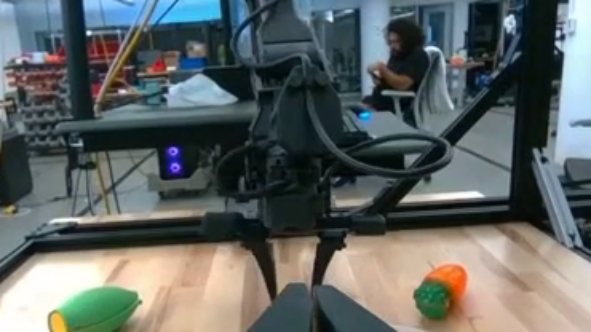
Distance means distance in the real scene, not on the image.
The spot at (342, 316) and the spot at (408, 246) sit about 62.3 cm from each other.
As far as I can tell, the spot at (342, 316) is 8.6 cm from the camera.
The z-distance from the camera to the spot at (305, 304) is 9.1 cm.
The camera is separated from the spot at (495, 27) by 451.6 cm.
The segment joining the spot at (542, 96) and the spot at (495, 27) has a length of 413.5 cm.
